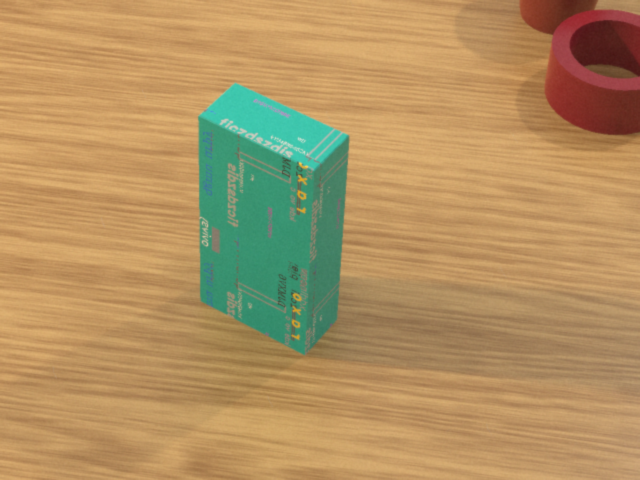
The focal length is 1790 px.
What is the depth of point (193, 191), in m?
1.398
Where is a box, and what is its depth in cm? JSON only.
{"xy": [271, 216], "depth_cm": 120.8}
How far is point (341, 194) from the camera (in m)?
1.212
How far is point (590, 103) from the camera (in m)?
1.448
